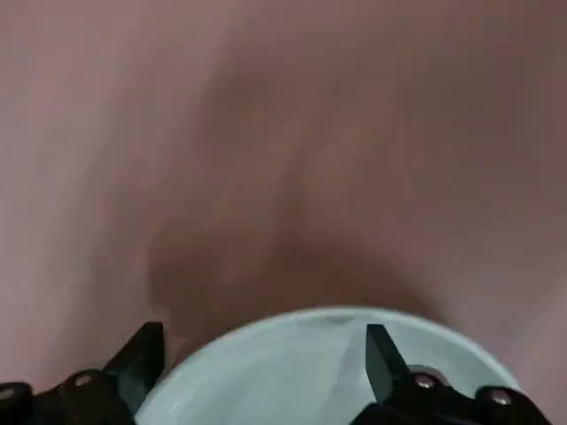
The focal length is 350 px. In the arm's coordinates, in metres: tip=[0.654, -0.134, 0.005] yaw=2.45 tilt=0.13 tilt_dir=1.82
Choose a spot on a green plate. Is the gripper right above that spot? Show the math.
Green plate: pixel (301, 380)
Where the gripper would land: (266, 328)
Gap right in the image ~ 0.015 m
Gap up in the image ~ -0.025 m
Image right, in the arm's axes = (cos(yaw), sin(yaw)) = (cos(2.45), sin(2.45)) = (-0.770, 0.638)
Image up, in the arm's axes = (-sin(yaw), cos(yaw)) = (-0.638, -0.770)
Move = gap right * image right + gap up * image up = 0.015 * (-0.770, 0.638) + (-0.025) * (-0.638, -0.770) = (0.004, 0.029) m
New position = tip + move = (0.654, -0.134) + (0.004, 0.029) = (0.658, -0.105) m
Distance to move = sqrt(0.004**2 + 0.029**2) = 0.029 m
Lined up (within 0.02 m)? 0.029 >= 0.02, so no
